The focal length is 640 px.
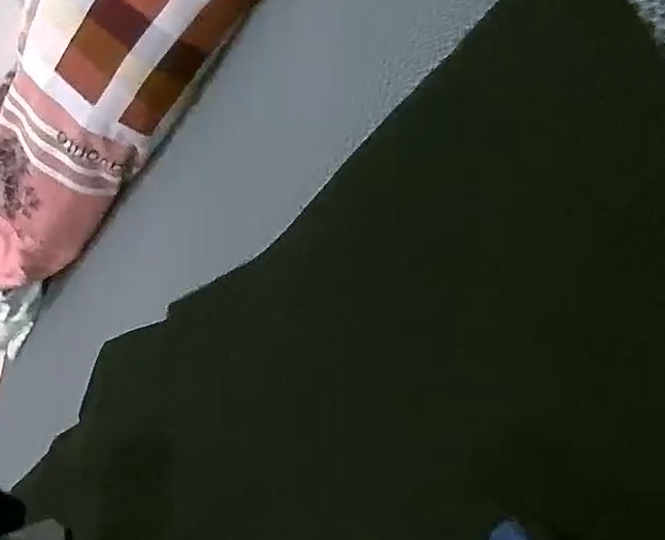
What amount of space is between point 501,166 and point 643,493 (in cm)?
10.5

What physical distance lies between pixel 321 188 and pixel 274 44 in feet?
0.493

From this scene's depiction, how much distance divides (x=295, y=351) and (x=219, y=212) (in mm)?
156

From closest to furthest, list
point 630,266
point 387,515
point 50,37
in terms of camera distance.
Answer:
point 630,266
point 387,515
point 50,37

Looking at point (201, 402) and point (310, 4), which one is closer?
point (201, 402)

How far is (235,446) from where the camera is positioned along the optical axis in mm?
249

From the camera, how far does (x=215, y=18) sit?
17.08 inches

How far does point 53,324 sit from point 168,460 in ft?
1.411

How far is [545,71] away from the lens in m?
0.187

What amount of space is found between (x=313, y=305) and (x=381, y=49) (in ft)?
0.424

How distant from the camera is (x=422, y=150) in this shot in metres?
0.220

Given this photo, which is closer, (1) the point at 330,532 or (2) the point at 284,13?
(1) the point at 330,532

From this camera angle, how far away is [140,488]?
29.8 cm

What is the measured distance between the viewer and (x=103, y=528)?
316 millimetres

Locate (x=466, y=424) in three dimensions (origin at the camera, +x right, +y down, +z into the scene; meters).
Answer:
(0.037, 0.041, 0.167)

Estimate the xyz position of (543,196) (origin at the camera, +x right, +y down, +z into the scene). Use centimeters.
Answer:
(6.0, -2.2, 17.3)

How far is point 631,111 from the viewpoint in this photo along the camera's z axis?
160 millimetres

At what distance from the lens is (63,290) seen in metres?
0.655

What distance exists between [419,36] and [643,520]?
21.3cm

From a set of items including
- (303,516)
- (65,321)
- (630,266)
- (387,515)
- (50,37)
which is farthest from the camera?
(65,321)

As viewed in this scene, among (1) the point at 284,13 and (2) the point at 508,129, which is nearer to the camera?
(2) the point at 508,129

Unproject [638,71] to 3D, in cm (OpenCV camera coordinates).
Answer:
(9.0, -5.8, 16.3)

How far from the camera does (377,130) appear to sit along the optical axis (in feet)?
0.824
